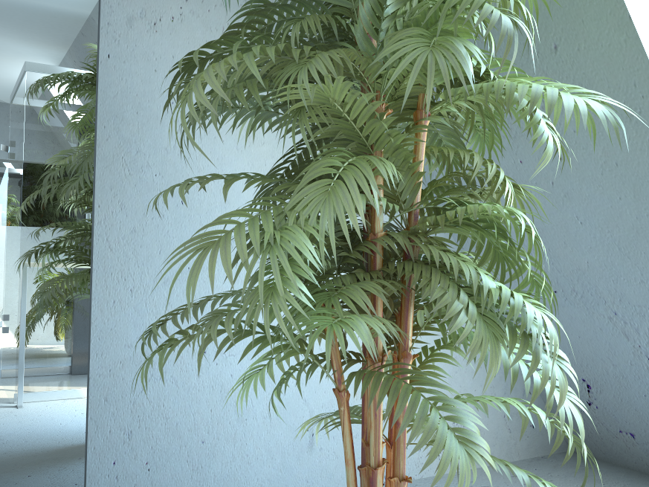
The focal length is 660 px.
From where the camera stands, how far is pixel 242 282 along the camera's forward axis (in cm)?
235

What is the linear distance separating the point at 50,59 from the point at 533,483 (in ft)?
7.86

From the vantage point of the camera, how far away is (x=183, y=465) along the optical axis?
7.30ft

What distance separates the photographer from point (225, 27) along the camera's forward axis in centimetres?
234

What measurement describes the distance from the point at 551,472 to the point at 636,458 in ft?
1.19

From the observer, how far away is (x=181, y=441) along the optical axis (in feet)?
7.30

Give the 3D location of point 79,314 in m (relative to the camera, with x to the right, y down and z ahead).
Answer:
(-0.78, 0.22, 2.08)

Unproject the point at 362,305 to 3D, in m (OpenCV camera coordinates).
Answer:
(0.06, 0.10, 1.11)

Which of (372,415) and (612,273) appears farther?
(612,273)

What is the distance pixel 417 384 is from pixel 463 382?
176cm

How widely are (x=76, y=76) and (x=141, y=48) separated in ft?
0.77

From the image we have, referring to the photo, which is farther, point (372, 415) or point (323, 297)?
point (372, 415)

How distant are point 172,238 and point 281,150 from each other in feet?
1.73

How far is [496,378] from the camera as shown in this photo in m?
2.96

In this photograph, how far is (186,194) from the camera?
7.39ft

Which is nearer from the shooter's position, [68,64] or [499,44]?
[499,44]

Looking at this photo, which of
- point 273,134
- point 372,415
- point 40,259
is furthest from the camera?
point 273,134

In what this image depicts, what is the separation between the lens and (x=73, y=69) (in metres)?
2.09

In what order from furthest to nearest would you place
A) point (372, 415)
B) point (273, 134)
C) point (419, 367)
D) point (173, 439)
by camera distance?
point (273, 134) → point (173, 439) → point (419, 367) → point (372, 415)

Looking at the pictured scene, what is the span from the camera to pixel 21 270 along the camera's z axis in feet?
6.55

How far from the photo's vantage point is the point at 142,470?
216cm

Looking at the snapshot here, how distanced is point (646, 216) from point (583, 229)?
250 mm

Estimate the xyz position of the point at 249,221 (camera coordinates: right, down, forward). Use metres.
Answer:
(-0.12, -0.03, 1.06)
